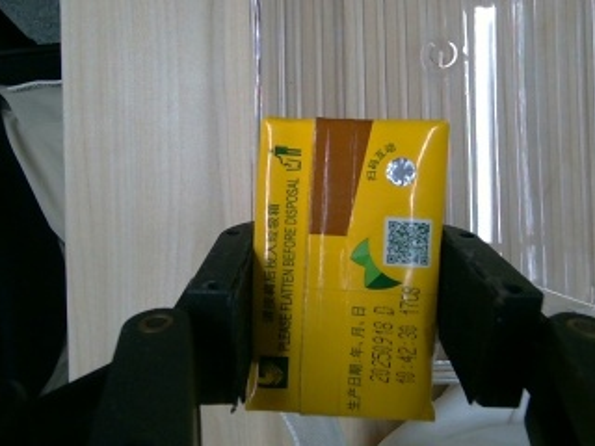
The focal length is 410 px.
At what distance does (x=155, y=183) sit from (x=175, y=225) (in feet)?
0.077

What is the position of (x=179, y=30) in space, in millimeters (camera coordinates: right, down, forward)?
(-59, -96, 202)

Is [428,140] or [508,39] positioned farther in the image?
[508,39]

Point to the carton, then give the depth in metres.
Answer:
(348, 266), 0.069 metres

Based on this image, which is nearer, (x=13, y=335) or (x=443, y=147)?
(x=443, y=147)

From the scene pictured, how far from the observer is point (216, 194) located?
199 mm

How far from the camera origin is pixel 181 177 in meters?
0.200

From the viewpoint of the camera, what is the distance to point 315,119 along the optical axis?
70 millimetres

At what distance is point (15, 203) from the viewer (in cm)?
28.4

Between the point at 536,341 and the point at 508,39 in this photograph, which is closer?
the point at 536,341

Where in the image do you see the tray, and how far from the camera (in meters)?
(542,140), 0.191 meters

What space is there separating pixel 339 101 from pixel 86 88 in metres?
0.127

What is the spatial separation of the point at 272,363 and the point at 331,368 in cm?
1.1

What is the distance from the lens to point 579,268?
189 mm

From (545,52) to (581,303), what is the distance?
0.122m

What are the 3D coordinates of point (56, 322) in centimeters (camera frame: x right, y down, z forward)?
(-17.6, 7.3, 29.7)

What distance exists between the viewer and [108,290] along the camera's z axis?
202 mm

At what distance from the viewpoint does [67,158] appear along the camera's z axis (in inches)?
8.03

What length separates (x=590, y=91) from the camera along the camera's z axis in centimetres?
19.1
